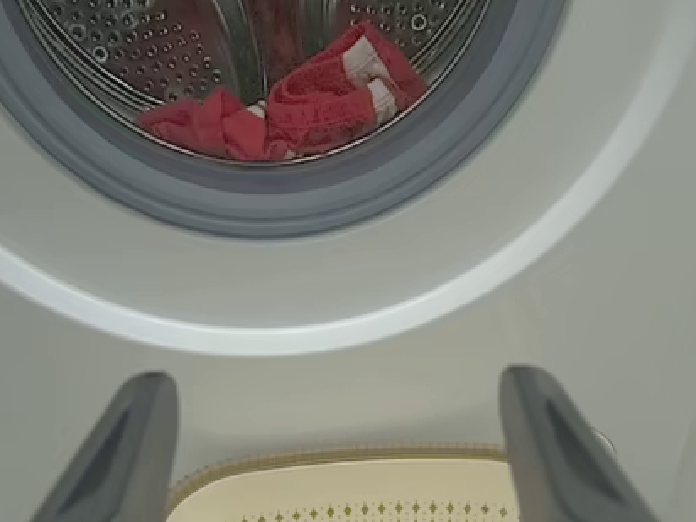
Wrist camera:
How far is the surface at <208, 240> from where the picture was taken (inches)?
19in
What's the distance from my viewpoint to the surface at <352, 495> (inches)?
22in
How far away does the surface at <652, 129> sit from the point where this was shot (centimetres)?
47cm
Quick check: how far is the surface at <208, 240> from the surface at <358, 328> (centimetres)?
11cm
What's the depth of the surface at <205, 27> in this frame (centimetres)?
78cm
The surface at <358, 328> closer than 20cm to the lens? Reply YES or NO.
NO
